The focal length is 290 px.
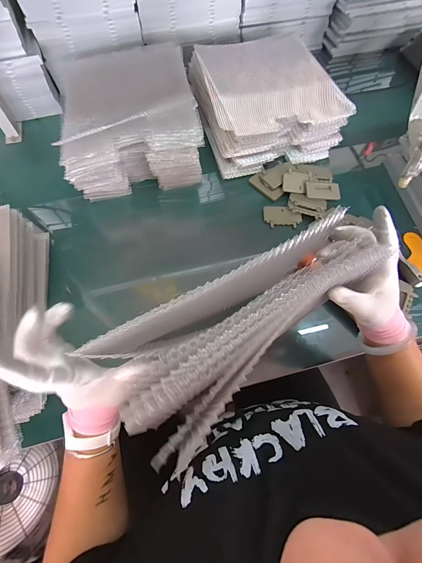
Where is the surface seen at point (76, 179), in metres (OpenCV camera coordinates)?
(-0.277, -0.210, 0.589)

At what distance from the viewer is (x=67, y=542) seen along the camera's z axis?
32.1cm

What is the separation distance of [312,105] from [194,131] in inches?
11.03

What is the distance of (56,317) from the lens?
28.7cm

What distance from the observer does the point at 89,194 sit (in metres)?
0.658

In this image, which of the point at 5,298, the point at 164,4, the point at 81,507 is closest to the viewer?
the point at 81,507

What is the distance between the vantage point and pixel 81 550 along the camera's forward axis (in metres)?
0.321

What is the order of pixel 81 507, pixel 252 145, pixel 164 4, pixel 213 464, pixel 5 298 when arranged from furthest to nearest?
pixel 164 4
pixel 252 145
pixel 5 298
pixel 81 507
pixel 213 464

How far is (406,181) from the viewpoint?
11.85 inches

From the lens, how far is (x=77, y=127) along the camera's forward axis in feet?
1.854

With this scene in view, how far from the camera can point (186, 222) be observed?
75.7 cm

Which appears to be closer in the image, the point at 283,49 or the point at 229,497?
the point at 229,497

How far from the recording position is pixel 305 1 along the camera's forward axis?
0.779 metres

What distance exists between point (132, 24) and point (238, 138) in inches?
17.53

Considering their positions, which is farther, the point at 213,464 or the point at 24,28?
the point at 24,28

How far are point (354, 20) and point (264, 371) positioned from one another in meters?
0.993

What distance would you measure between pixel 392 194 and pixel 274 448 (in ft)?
2.204

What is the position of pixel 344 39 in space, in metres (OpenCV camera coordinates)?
(0.394, -0.714, 0.844)

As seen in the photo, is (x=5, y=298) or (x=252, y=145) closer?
(x=5, y=298)

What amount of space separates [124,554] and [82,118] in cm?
68.2

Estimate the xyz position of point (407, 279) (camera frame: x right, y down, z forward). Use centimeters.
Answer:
(40.1, -0.4, 58.2)

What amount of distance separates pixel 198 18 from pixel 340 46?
435 mm

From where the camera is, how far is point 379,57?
0.905 meters
